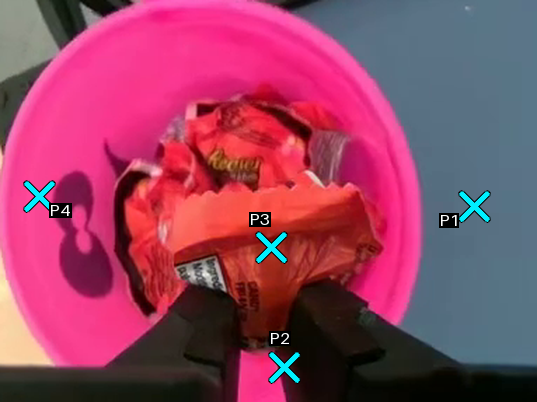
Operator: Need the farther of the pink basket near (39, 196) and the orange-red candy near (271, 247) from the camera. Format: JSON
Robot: {"result": "pink basket"}
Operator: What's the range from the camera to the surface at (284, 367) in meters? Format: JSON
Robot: {"result_m": 0.091}
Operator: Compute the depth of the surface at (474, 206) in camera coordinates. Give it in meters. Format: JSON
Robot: {"result_m": 0.242}
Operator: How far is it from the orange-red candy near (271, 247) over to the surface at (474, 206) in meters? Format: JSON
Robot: {"result_m": 0.187}
